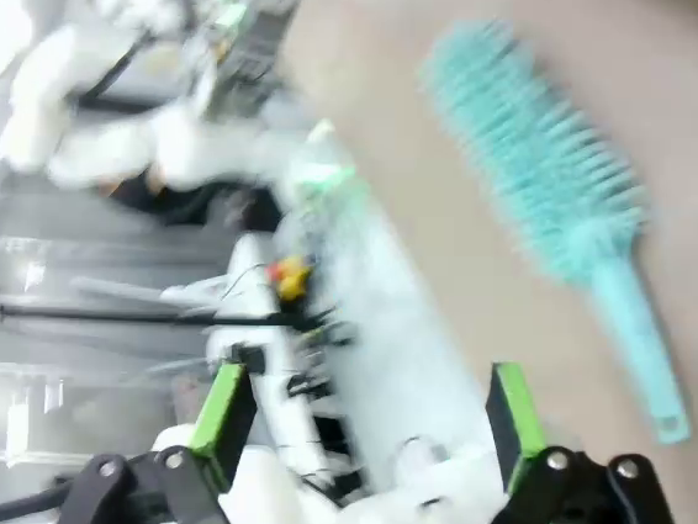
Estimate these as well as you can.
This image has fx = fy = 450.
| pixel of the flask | no flask in view |
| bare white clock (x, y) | bare white clock not visible |
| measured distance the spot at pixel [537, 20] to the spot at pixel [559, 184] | 180 millimetres |
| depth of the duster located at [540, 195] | 360 millimetres |
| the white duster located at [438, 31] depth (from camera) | can't see any white duster |
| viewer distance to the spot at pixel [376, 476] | 817 millimetres |
